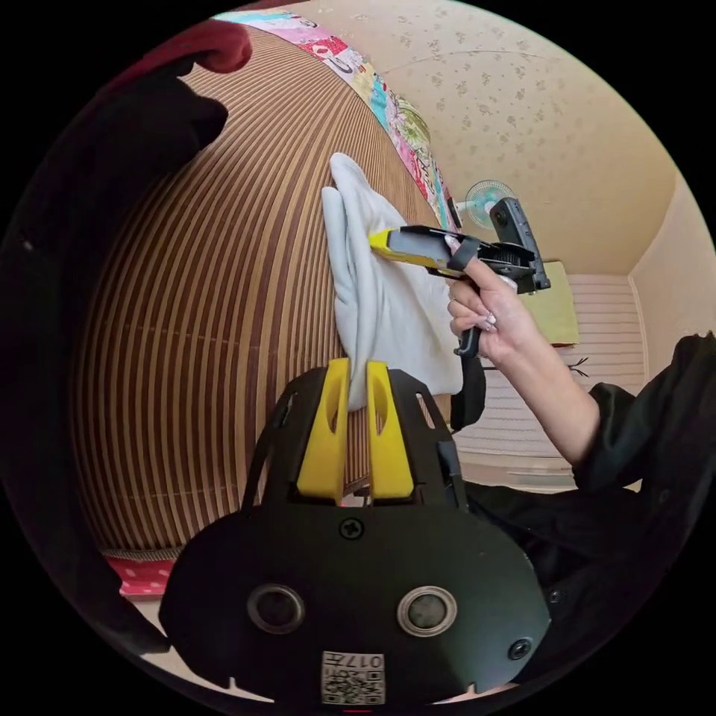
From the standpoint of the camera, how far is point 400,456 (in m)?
0.072

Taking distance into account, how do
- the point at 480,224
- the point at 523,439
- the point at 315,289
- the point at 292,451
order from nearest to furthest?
the point at 292,451 < the point at 315,289 < the point at 480,224 < the point at 523,439

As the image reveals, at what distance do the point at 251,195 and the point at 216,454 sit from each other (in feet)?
0.678

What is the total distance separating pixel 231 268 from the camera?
0.416ft

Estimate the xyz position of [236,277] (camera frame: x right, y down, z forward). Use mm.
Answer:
(-93, -65, 131)

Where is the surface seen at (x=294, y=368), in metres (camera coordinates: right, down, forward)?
(-0.058, 0.003, 0.174)

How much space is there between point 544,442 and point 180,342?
3.330 m

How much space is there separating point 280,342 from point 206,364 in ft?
0.208

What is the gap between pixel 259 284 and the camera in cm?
14.9

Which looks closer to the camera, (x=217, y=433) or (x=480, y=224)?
(x=217, y=433)

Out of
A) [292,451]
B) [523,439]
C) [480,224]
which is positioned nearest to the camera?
[292,451]

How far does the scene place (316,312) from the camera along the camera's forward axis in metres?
0.202

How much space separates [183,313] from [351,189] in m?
0.254

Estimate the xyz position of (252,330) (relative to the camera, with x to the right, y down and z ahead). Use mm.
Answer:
(-82, -26, 144)

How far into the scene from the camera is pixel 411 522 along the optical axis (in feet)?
0.154

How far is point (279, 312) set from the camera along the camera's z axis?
0.540 feet

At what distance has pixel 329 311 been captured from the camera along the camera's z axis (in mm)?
216

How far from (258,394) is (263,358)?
2.8 cm

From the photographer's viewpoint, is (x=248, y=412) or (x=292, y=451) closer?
(x=292, y=451)

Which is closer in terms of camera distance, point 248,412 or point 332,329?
point 248,412

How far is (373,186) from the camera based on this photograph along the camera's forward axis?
311mm

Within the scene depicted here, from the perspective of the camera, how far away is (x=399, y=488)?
0.062 metres

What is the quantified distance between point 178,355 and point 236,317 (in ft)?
0.163
